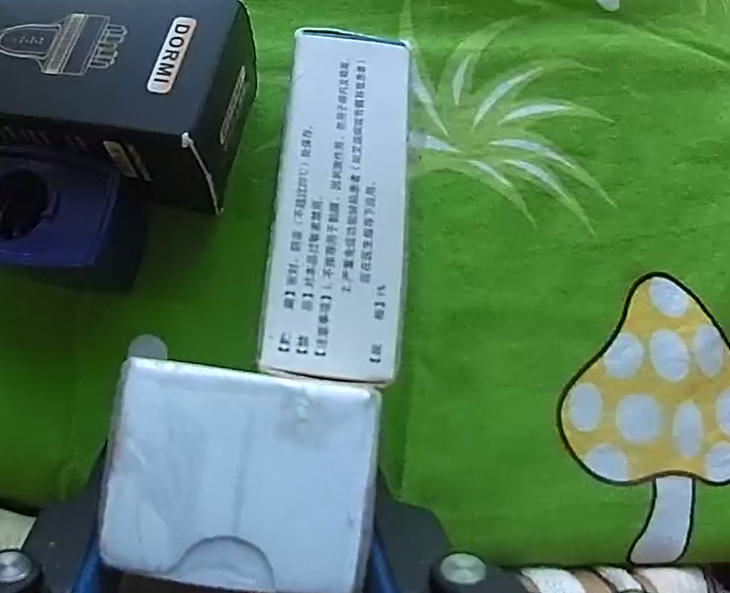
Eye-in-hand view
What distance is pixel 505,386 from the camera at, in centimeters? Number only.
13.8
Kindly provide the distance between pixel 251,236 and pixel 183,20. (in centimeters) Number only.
5.3
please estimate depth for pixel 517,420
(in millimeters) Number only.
136
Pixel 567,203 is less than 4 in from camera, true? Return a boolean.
False
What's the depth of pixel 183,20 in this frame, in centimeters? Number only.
11.1
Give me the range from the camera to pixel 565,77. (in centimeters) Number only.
16.1
